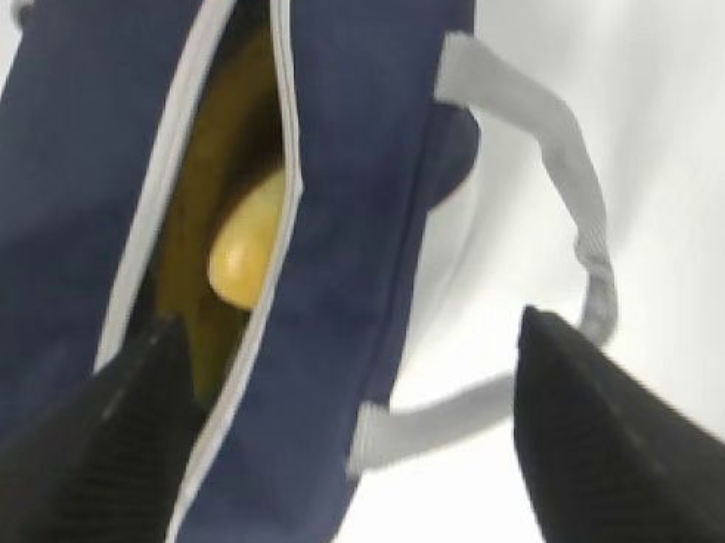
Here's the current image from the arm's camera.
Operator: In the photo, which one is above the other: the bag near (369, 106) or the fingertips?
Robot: the bag near (369, 106)
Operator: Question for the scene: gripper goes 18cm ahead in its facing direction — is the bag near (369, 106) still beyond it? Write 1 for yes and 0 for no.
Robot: 0
